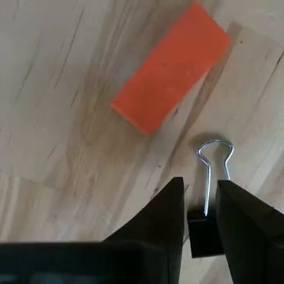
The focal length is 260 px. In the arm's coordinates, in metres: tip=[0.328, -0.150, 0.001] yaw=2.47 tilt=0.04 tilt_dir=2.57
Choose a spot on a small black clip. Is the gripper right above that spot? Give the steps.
Small black clip: pixel (203, 231)
Where the gripper would land: (201, 180)
Offset right in the image ≈ 0.000 m
Offset up in the image ≈ -0.023 m
Image right, in the arm's axes = (cos(yaw), sin(yaw)) = (cos(2.47), sin(2.47)) = (-0.783, 0.622)
Image up, in the arm's axes = (-sin(yaw), cos(yaw)) = (-0.622, -0.783)
Move = offset right × image right + offset up × image up = 0.000 × (-0.783, 0.622) + (-0.023) × (-0.622, -0.783) = (0.014, 0.018) m
Target = tip + move = (0.328, -0.150) + (0.014, 0.018) = (0.342, -0.132) m
Length of the move = √(0.014² + 0.018²) = 0.023 m
Lined up (within 0.02 m)? 0.023 ≥ 0.02, so no
